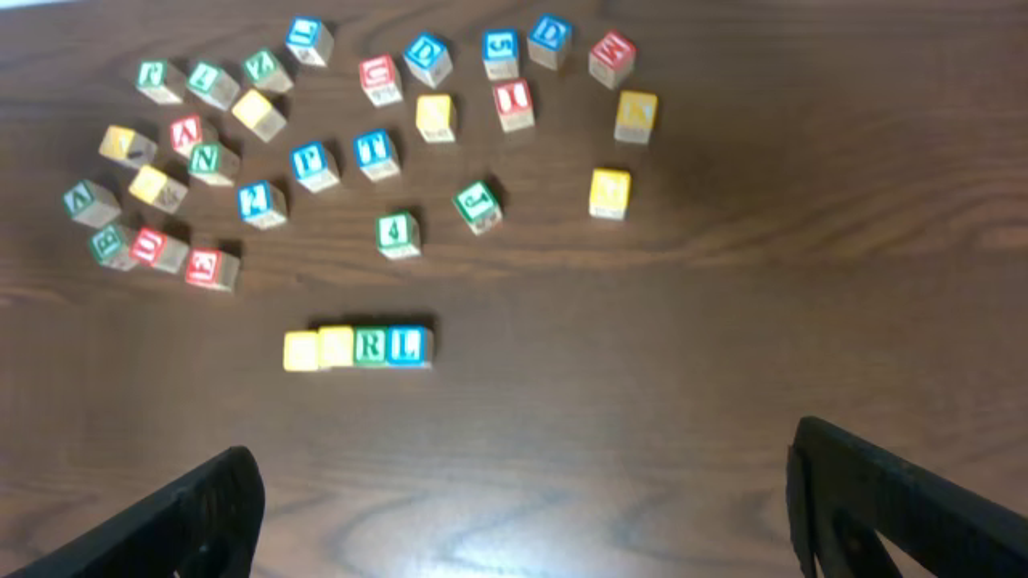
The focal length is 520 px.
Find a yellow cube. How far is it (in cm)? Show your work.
Position in the image: (612, 182)
Edges: (607, 217), (612, 170)
Span in pixels = √((612 - 607)² + (217 - 170)²) = 47 px
Real span ≈ 3.8 cm
Distance from the camera = focal length · real span / span in pixels = 520 · 3.8 / 47 = 42.0 cm
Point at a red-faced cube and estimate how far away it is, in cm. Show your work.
Position in the image: (612, 56)
Edges: (597, 44), (627, 74)
Span in pixels = √((627 - 597)² + (74 - 44)²) = 42 px
Real span ≈ 3.7 cm
Distance from the camera = focal length · real span / span in pixels = 520 · 3.7 / 42 = 45.8 cm
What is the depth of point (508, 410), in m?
0.435
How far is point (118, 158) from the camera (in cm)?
50.0
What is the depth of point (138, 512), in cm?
7.0
